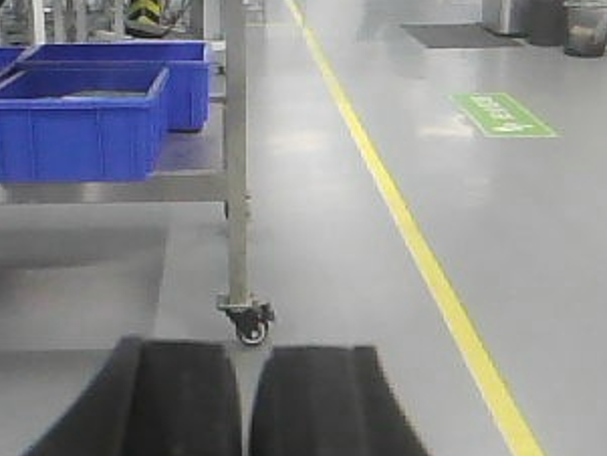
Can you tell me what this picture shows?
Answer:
It shows an indoor work area with a shiny grey floor, a yellow line running along it, a metal rack on wheels holding blue bins at the left, and two dark gripper fingers at the bottom.
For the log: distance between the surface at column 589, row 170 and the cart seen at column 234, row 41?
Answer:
1.80 m
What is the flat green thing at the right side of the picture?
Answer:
A green floor marking with white print
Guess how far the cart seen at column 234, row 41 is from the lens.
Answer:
1.95 m
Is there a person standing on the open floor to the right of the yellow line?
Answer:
No, nobody is standing there.
